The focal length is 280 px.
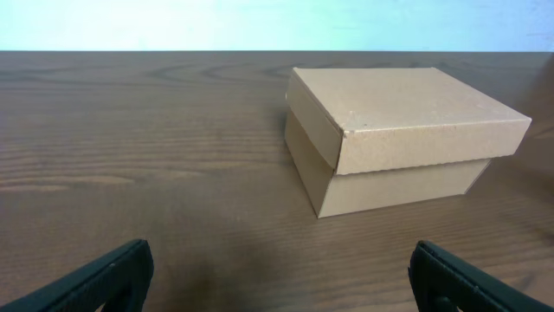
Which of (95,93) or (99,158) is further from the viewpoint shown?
(95,93)

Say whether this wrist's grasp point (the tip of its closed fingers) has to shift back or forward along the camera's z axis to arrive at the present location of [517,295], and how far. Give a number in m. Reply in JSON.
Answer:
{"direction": "back", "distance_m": 0.035}

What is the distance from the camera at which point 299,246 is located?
0.263 meters

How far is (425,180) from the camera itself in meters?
0.298

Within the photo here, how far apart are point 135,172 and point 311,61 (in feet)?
1.350

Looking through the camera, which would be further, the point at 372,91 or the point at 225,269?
the point at 372,91

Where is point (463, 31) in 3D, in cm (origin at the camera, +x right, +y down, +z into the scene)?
(46.6, -31.5, 70.2)

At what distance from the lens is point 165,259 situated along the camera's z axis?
0.240 meters

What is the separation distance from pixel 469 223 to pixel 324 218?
162 mm

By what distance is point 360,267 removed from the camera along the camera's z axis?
25.3 cm

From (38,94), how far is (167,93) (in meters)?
0.177

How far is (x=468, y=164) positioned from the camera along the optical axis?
295mm

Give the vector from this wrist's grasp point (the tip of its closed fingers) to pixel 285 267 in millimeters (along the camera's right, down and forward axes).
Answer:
(6, 63, 151)

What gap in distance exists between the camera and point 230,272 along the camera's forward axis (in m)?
0.238

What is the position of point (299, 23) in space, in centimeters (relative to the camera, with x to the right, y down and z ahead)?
(4.2, -27.9, 58.9)

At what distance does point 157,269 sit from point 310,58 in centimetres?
49.6

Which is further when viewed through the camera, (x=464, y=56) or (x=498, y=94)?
(x=464, y=56)

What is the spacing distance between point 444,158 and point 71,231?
1.139ft

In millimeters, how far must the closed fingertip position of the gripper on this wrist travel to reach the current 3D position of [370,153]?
160

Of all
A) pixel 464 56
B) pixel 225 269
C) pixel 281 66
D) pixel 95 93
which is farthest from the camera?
pixel 464 56

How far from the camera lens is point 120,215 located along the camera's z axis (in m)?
0.268

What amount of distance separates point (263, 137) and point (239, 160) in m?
0.057

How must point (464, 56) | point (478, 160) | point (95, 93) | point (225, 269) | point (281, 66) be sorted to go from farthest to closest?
point (464, 56), point (281, 66), point (95, 93), point (478, 160), point (225, 269)

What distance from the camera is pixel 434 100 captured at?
10.76 inches

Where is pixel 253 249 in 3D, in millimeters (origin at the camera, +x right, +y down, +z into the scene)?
(-23, 84, 256)

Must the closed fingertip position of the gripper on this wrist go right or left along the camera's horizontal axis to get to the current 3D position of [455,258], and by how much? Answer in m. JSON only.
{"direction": "right", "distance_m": 0.051}

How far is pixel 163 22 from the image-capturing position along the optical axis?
525 mm
